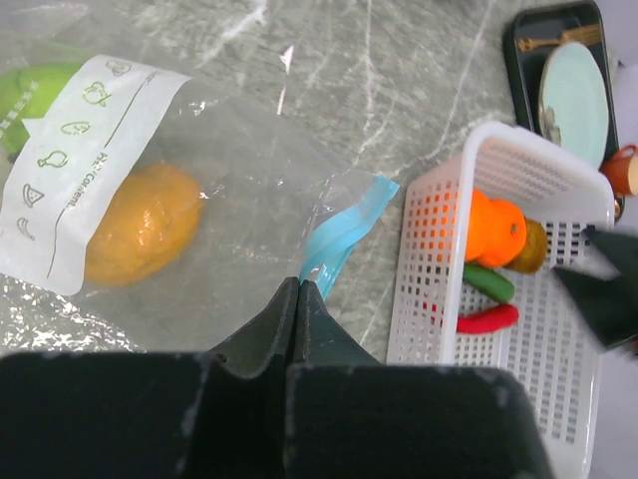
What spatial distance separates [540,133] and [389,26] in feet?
0.855

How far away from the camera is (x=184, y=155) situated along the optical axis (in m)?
0.289

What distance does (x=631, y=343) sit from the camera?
30.2 cm

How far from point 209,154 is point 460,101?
30.5cm

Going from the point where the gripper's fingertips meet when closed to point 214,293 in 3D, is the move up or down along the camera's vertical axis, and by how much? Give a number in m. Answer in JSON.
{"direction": "down", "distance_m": 0.023}

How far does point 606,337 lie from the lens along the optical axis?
333 millimetres

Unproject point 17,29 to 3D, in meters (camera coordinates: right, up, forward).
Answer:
(-0.182, 0.129, 0.234)

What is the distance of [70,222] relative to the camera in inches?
7.77

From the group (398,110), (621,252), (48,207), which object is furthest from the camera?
(398,110)

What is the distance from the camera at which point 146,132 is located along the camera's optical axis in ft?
0.675

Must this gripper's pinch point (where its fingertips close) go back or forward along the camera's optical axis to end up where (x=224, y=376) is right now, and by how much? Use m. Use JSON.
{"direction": "back", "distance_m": 0.109}

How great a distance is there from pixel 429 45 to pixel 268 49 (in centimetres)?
19.7

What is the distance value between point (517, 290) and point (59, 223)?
1.593 ft

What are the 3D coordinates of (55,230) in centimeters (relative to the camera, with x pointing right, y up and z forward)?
(-13.4, 0.6, 19.8)

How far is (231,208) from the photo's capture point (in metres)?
0.308

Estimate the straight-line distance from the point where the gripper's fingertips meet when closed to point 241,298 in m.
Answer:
0.177

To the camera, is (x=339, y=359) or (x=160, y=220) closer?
(x=339, y=359)

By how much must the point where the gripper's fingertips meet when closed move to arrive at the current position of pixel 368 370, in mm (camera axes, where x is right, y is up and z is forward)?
(10, 7, -116)

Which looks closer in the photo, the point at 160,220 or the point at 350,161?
the point at 160,220

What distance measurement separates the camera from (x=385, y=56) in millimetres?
387

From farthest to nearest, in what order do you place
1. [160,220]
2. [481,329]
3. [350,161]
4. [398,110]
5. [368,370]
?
1. [481,329]
2. [398,110]
3. [350,161]
4. [160,220]
5. [368,370]

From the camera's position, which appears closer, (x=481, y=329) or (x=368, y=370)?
(x=368, y=370)

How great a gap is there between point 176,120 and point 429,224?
223 mm

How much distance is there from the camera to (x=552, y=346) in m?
0.455

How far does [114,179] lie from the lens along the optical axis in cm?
20.4

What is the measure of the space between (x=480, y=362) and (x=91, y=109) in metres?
0.474

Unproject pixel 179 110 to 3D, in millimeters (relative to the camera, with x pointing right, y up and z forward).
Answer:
(-101, 97, 285)
